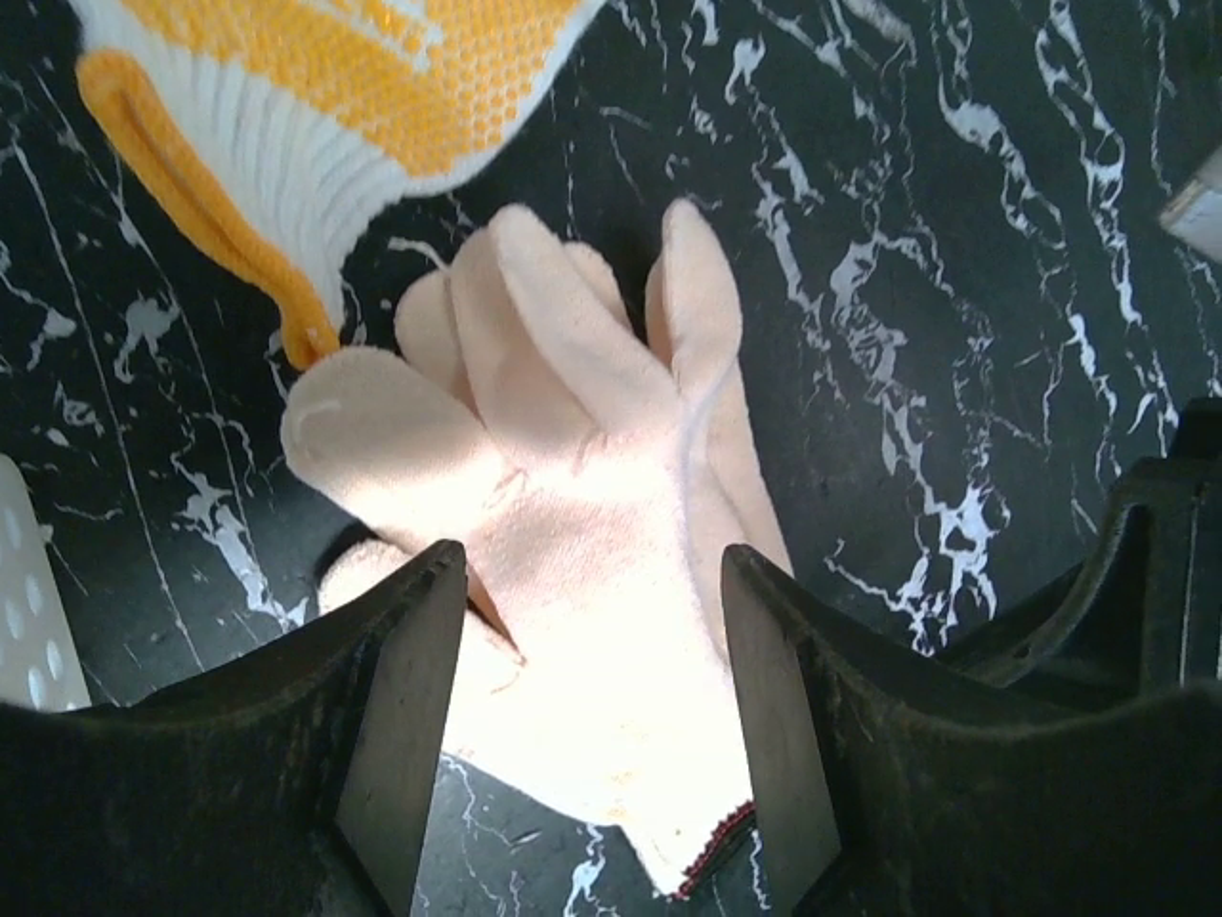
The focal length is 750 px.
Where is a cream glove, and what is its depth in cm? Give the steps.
Pixel: (562, 488)
Edges: (508, 209), (520, 787)
Apparent size = sqrt((520 - 508)^2 + (787 - 209)^2) = 578 px
Physical size ≈ 16.1 cm
Depth = focal length * physical size / apparent size = 750 * 16.1 / 578 = 20.9 cm
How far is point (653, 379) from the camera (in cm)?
19.9
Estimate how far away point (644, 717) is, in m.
0.212
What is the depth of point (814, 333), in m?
0.258
